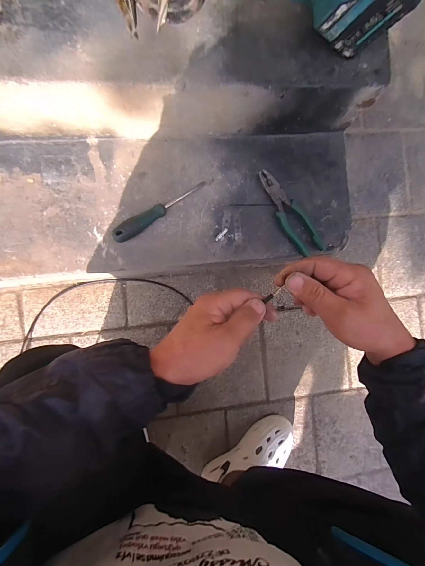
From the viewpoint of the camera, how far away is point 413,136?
778 mm

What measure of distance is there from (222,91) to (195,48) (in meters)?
0.066

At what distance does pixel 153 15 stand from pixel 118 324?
601mm

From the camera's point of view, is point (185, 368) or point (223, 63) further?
point (223, 63)

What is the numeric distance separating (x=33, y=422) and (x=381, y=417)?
14.47 inches

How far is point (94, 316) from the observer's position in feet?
2.185

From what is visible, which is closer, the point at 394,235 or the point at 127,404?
the point at 127,404

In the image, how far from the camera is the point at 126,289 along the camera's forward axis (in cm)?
67.5

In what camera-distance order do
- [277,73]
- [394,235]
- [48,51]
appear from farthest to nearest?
[394,235] > [277,73] > [48,51]

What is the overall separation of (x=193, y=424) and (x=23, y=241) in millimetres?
590

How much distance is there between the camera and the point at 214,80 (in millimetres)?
391

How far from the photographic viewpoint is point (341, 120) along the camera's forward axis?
51.4 cm

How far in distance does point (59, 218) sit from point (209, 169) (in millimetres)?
306

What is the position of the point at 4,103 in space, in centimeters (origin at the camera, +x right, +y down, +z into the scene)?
(-31.3, -27.1, 38.7)

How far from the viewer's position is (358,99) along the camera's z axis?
45.2 centimetres

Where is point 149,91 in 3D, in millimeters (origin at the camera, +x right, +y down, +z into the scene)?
(-95, -291, 389)

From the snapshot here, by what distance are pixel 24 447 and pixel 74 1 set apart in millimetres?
556

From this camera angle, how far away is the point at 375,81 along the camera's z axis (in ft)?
1.393

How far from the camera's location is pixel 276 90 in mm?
415

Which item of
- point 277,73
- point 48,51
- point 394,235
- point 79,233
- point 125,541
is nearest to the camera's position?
point 125,541

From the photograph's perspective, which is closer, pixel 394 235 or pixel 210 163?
pixel 210 163

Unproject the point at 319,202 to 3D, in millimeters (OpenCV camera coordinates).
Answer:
(229, -172, 550)

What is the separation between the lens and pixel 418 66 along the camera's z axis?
767 mm
